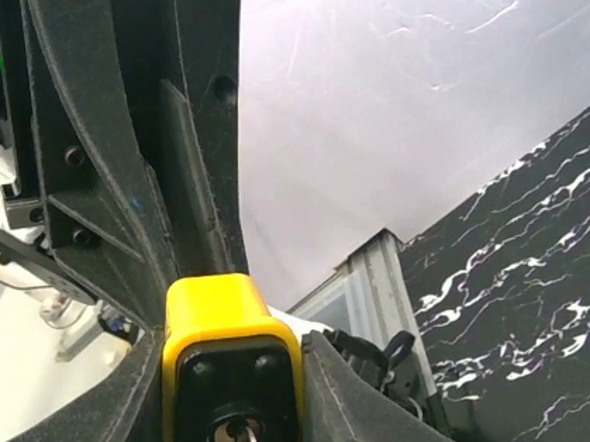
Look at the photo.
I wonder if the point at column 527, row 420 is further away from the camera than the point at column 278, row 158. No.
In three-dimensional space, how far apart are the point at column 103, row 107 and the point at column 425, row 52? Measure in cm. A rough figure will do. About 62 centimeters, straight-line.
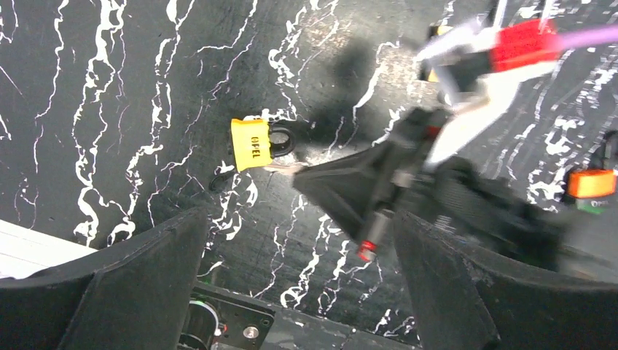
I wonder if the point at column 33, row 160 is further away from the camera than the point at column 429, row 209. Yes.
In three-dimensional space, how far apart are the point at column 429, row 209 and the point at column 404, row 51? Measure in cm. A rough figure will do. About 19 centimeters, straight-line.
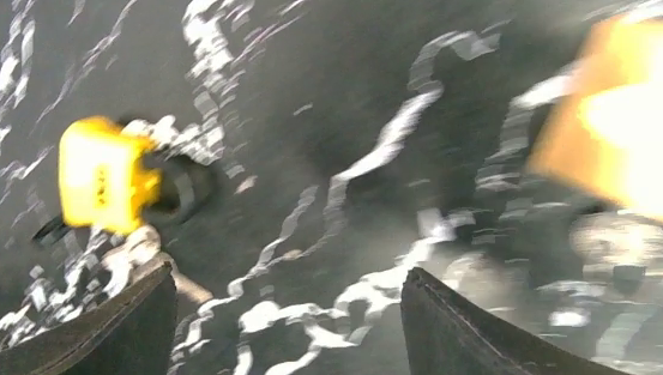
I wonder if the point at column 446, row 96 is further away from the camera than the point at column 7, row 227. No.
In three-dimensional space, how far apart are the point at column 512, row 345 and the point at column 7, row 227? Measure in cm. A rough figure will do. About 31 centimeters, straight-line.
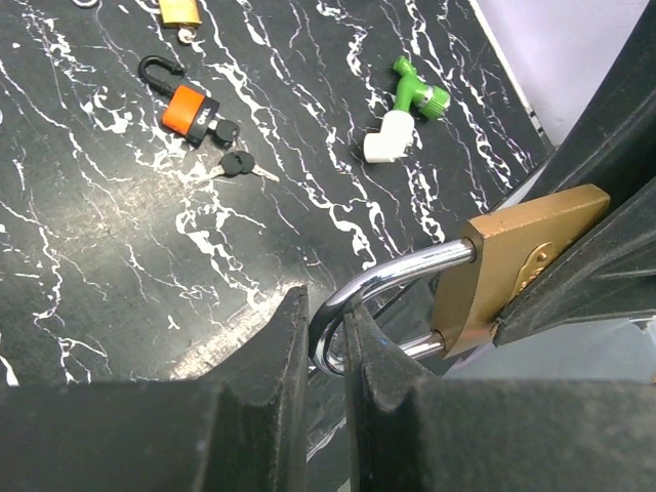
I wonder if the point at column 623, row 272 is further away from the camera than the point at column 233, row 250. No.
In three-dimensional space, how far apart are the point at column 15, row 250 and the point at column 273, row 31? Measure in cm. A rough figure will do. About 35 centimeters, straight-line.
